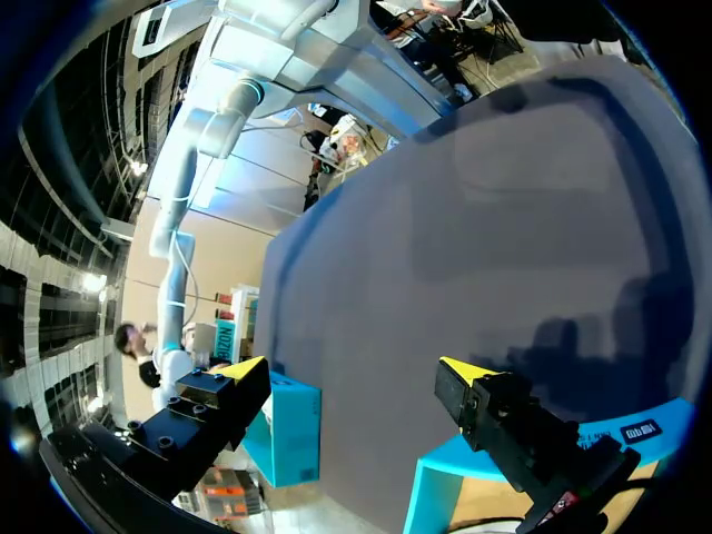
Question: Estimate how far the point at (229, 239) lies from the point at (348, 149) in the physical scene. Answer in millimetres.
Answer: 1541 millimetres

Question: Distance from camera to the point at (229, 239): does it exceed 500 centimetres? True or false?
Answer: False

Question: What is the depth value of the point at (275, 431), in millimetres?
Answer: Looks like 452 millimetres.

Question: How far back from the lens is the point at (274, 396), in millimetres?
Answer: Around 480 millimetres.

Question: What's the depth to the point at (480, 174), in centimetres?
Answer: Close to 36.2 centimetres.

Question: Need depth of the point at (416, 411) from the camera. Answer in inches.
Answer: The point at (416, 411) sits about 13.8 inches away.

